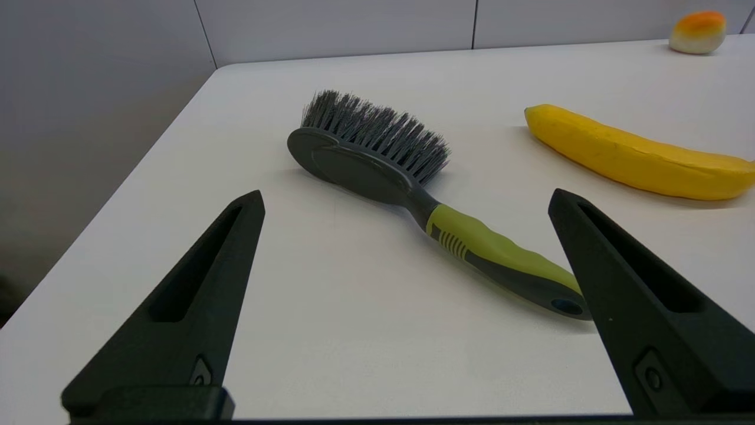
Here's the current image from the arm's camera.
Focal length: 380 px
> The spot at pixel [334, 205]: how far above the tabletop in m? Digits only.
0.000
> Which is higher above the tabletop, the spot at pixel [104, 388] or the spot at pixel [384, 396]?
spot at pixel [104, 388]
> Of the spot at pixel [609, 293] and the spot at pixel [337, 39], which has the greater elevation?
spot at pixel [609, 293]
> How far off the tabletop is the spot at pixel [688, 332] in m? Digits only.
0.134
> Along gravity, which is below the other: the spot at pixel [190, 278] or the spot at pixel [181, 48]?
spot at pixel [181, 48]
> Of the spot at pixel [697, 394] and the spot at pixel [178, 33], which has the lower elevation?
spot at pixel [178, 33]
